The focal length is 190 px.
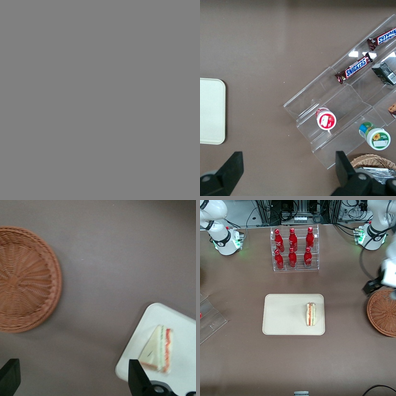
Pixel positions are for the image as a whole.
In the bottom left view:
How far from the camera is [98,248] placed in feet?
1.830

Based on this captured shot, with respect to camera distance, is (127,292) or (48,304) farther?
(127,292)

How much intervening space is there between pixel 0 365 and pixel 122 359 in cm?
38.7

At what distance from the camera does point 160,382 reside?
1.966ft

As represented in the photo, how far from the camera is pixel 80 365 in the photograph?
58.3 centimetres

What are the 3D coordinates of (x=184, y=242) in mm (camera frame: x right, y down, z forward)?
(259, -166, 570)

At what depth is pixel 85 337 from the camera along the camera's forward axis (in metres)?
0.577

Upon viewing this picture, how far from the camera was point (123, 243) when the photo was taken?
56.1 centimetres

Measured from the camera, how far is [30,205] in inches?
21.12

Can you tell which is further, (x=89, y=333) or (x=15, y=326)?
(x=89, y=333)

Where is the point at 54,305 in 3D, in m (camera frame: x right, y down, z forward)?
(-0.123, 0.020, 0.511)

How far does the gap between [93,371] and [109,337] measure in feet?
0.390

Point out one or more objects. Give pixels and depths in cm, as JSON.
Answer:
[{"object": "reddish-brown wicker basket", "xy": [9, 279], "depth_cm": 54.5}, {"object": "sandwich", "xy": [158, 348], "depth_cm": 59.0}]

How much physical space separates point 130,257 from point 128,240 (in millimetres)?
51

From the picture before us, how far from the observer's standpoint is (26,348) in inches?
22.41

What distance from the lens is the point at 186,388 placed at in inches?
23.89

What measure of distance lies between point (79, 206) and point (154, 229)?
0.231 metres

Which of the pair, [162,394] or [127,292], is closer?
[162,394]
